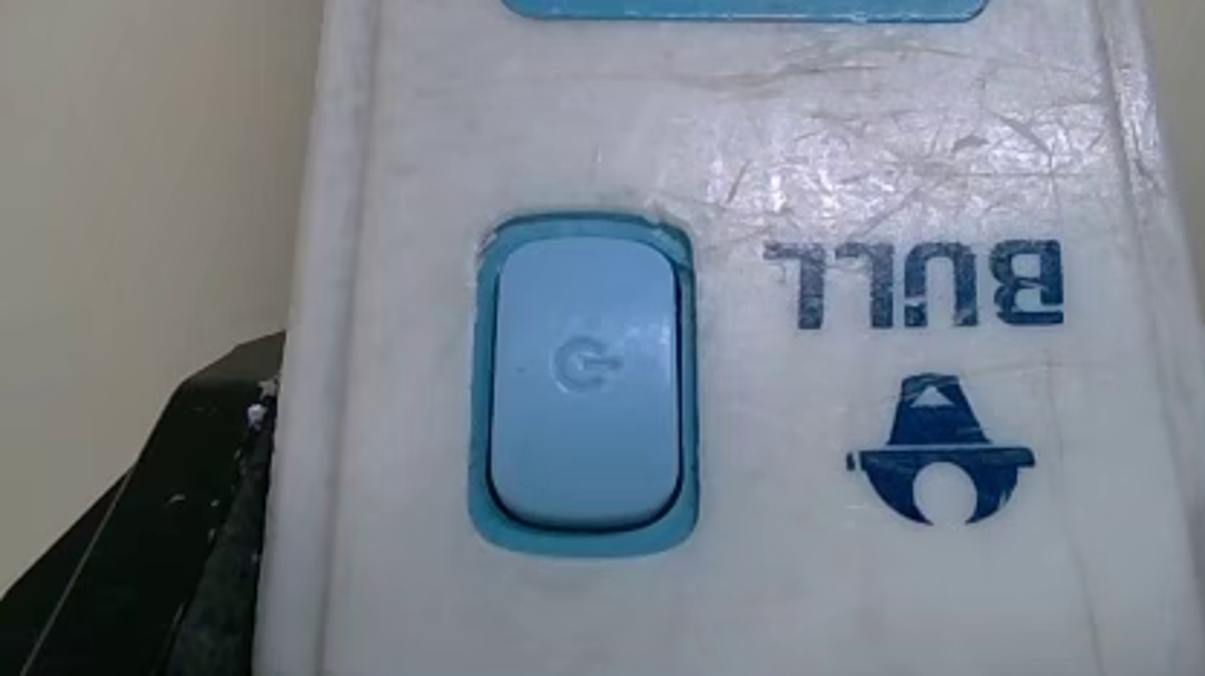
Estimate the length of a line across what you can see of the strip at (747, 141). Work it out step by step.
Real size ≈ 5.4 cm
Endpoints: (310, 141), (1160, 141)
Apparent size = 1160 - 310 = 850 px
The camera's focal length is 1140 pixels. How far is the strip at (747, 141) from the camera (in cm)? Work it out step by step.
Depth = focal length × real size / apparent size = 1140 × 5.4 / 850 = 7.2 cm
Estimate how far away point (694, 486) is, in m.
0.065
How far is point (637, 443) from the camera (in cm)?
6.5
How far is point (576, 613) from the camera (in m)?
0.063
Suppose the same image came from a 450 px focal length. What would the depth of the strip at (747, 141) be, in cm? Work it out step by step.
Depth = focal length × real size / apparent size = 450 × 5.4 / 850 = 2.9 cm
